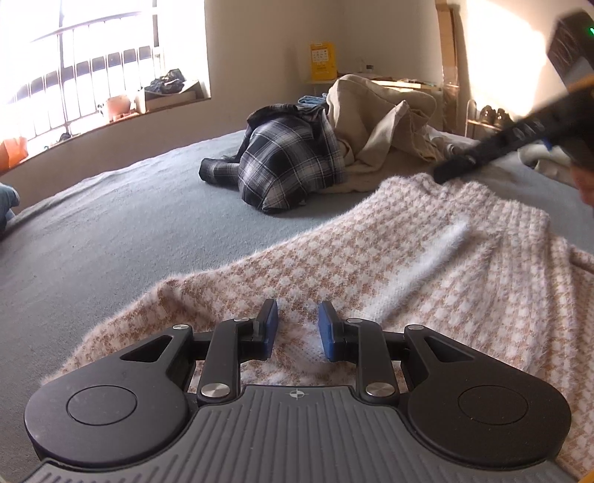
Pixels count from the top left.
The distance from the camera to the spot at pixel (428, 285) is 0.17m.
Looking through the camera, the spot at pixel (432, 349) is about 0.08m away.
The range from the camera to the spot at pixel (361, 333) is 0.09m.
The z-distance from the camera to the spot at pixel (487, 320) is 0.14m.
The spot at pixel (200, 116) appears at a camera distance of 1.36m.
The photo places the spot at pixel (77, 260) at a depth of 0.27m.
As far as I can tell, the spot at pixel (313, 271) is 0.18m from the camera.
